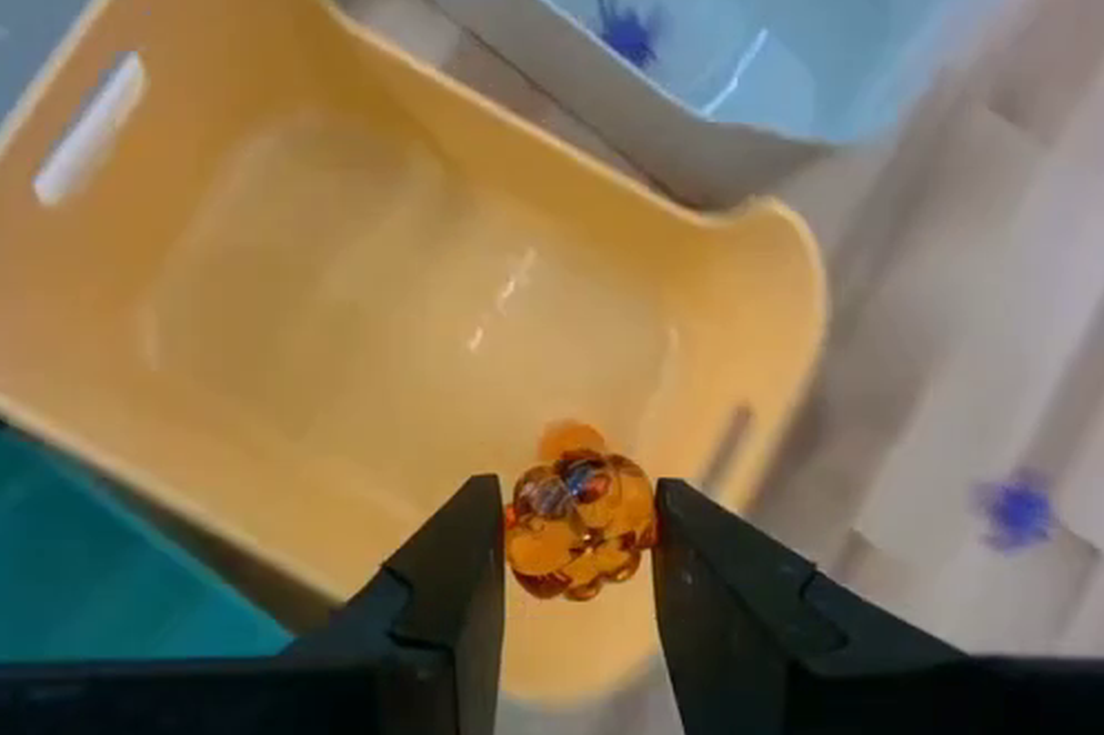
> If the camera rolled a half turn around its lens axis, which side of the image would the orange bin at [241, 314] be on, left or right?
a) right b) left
a)
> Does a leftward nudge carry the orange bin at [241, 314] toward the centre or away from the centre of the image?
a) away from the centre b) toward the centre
a)
